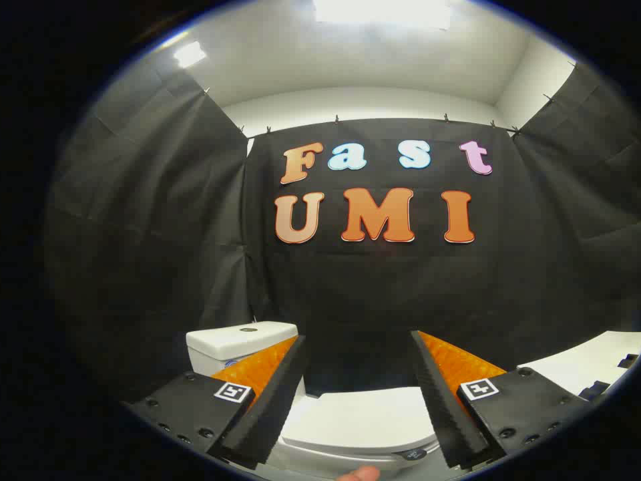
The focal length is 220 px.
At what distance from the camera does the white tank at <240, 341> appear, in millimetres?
about 431 millimetres

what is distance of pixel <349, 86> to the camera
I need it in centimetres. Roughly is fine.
about 175 centimetres

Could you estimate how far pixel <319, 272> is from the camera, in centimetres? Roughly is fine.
about 119 centimetres

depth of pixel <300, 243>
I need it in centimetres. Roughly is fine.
about 127 centimetres

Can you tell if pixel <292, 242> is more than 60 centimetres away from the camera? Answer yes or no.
yes

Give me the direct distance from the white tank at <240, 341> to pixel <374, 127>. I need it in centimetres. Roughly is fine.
about 161 centimetres

